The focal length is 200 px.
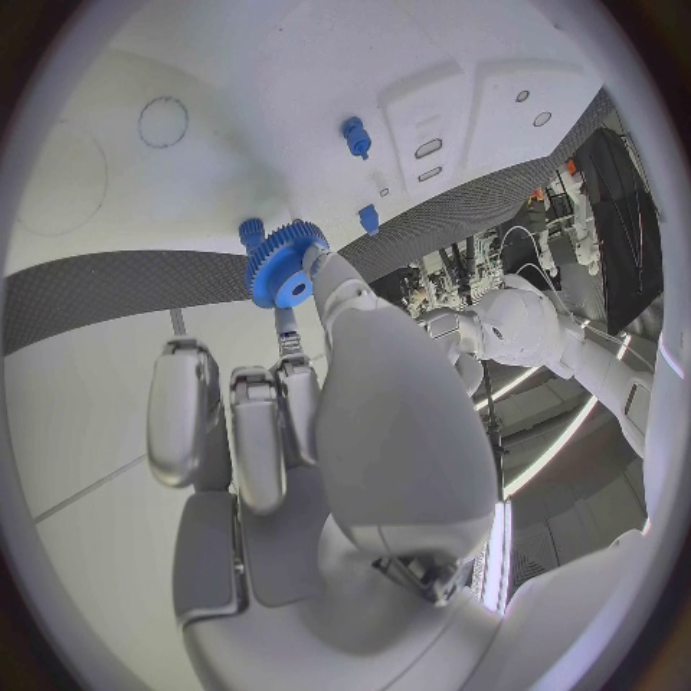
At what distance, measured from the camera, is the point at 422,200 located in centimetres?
21.1

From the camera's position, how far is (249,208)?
127 mm

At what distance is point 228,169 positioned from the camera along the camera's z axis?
86 millimetres

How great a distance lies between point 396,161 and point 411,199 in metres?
0.081

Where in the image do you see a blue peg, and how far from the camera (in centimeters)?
(252,232), 13.7 centimeters

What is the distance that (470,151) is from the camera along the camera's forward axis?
4.89 inches

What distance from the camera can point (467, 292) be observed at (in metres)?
0.633

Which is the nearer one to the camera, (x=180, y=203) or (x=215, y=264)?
(x=180, y=203)

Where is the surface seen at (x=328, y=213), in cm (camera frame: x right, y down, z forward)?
(-1.1, -10.8, 18.3)

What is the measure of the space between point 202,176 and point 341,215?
5.72 inches

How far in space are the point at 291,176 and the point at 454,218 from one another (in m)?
0.344

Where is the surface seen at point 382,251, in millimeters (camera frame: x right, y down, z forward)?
(88, -156, 380)

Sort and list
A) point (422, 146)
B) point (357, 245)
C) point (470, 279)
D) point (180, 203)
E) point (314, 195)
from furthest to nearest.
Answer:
point (470, 279) → point (357, 245) → point (314, 195) → point (422, 146) → point (180, 203)

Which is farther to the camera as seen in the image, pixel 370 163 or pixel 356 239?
pixel 356 239

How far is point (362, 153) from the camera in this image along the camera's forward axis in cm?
9.7

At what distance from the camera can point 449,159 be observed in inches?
5.26

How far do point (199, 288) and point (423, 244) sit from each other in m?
0.464

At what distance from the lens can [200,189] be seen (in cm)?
8.7

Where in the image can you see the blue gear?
(284, 268)
